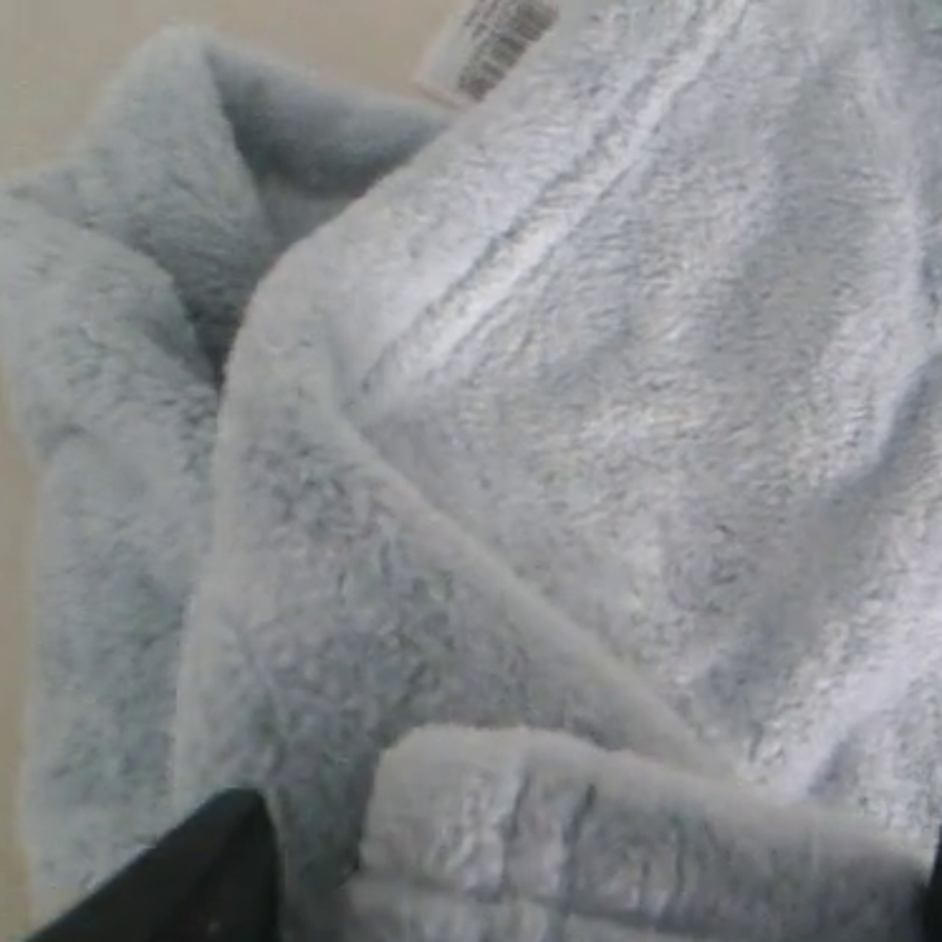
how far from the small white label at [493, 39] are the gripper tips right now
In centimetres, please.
15.3 centimetres
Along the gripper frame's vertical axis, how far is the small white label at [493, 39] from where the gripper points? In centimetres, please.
up by 7.9 centimetres
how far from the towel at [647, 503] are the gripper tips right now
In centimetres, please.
8.8 centimetres
